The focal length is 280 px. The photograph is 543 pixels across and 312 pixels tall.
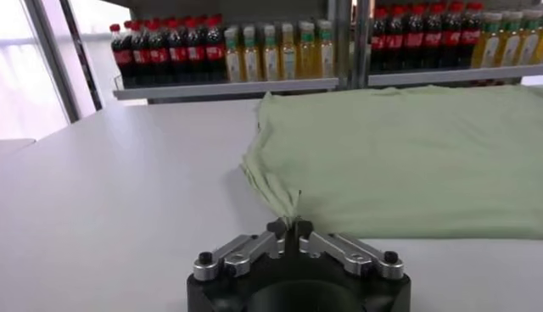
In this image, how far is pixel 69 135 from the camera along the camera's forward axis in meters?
0.459

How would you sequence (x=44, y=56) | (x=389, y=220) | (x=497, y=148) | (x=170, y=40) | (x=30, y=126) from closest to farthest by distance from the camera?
(x=389, y=220) → (x=497, y=148) → (x=170, y=40) → (x=44, y=56) → (x=30, y=126)

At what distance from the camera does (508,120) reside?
1.376 ft

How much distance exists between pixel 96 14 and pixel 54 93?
0.665 meters

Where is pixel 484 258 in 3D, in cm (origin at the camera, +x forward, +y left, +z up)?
(20.2, -15.5, -7.1)

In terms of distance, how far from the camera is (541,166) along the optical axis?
1.000ft

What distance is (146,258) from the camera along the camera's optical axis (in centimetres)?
21.8

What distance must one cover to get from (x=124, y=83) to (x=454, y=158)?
3.818ft

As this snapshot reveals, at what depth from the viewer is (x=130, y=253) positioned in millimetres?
223

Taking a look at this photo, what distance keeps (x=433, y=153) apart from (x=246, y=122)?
0.278 m

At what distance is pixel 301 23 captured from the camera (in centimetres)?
108.5

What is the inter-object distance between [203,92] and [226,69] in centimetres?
12.7

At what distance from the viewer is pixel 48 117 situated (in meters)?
1.922

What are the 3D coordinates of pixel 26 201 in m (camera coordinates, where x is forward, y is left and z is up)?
(0.297, 0.262, -0.044)

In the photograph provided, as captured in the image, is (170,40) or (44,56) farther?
(44,56)

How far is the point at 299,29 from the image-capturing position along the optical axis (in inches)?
42.80

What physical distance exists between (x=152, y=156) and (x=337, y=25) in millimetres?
914

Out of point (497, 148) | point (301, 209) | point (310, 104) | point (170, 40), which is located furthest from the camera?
point (170, 40)

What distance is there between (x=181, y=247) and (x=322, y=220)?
0.126 meters

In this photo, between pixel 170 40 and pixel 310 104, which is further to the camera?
pixel 170 40

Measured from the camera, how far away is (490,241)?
0.217m

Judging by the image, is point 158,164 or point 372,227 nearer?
point 372,227

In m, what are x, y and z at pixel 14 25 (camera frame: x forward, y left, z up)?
(1.660, 1.530, 0.800)
